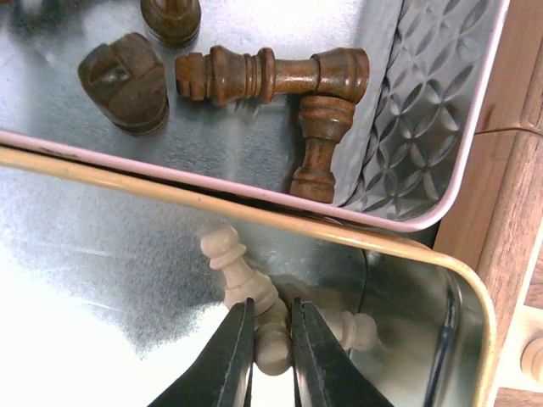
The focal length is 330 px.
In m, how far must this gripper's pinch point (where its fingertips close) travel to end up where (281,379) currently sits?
0.035

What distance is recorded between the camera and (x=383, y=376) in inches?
3.98

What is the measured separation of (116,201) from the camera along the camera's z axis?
9.9cm

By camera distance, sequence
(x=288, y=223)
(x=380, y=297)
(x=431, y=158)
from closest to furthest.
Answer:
(x=288, y=223)
(x=431, y=158)
(x=380, y=297)

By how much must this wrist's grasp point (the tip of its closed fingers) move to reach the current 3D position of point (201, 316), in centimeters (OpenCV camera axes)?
(-2.4, 0.3, 1.2)

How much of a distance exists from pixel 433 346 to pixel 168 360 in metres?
0.079

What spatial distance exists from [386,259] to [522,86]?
0.076m

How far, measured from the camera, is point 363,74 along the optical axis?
96 millimetres

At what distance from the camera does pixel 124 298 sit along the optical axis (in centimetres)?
10.1

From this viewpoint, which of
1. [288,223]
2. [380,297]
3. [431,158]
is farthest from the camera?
[380,297]

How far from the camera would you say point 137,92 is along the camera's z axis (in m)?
0.070

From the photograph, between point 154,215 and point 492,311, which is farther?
point 154,215

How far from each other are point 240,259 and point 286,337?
0.094ft

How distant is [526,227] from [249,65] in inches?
4.17

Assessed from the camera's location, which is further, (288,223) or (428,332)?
(428,332)

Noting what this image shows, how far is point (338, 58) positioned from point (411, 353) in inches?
3.40

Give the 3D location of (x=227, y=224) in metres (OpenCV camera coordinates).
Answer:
(-0.014, 0.006, 0.108)

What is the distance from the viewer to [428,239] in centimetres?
13.2

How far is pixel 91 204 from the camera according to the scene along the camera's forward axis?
0.319ft

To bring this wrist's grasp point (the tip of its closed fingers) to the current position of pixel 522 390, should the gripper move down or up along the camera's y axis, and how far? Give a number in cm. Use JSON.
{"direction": "down", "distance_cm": 3.3}

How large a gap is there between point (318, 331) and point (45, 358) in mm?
83

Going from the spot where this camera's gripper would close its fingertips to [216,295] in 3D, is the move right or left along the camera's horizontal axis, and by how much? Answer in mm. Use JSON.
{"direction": "left", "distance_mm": 19}

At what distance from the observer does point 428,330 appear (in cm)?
8.8

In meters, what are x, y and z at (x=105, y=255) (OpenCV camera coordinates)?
(-0.050, 0.015, 0.099)

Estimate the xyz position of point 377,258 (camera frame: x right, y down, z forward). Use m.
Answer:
(0.036, 0.018, 0.114)

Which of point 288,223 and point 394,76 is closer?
point 288,223

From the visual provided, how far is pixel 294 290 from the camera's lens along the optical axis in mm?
115
